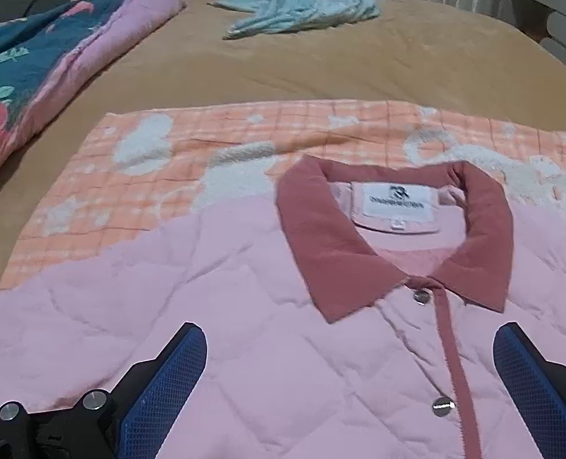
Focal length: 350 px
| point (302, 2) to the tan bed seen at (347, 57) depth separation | 19.8 cm |
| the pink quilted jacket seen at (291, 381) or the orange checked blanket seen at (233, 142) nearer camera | the pink quilted jacket |
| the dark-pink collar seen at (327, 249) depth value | 29.3 cm |
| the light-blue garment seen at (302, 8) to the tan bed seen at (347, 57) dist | 32.0 cm |
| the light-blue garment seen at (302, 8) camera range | 84.5 cm |
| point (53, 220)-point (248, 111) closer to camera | point (53, 220) |
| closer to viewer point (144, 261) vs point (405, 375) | point (405, 375) |
